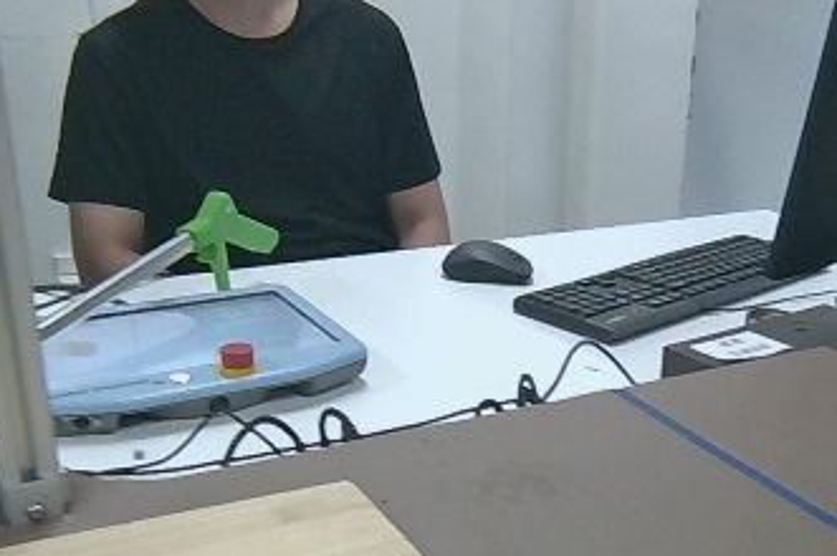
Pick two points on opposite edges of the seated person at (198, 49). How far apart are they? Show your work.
True span ≈ 43.1 cm
Edge pixels: (70, 63), (397, 29)
Span in the image = √((397 − 70)² + (63 − 29)²) = 329 px
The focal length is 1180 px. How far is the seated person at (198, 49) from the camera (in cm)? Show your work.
Distance = focal length × true span / span in the image = 1180 × 43.1 / 329 = 154.6 cm
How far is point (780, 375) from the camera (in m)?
0.865
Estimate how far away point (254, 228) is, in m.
1.242
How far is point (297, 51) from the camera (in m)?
1.561
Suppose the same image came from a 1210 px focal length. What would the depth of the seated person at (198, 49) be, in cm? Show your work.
Distance = focal length × true span / span in the image = 1210 × 43.1 / 329 = 158.5 cm
